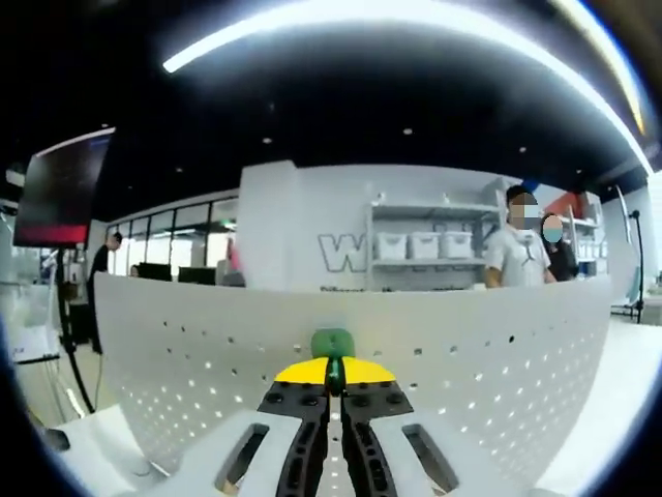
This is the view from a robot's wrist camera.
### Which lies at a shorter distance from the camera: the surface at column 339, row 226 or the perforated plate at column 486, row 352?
perforated plate at column 486, row 352

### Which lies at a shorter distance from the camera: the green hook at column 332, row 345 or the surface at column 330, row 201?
green hook at column 332, row 345

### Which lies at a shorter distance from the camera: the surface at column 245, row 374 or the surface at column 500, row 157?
surface at column 245, row 374

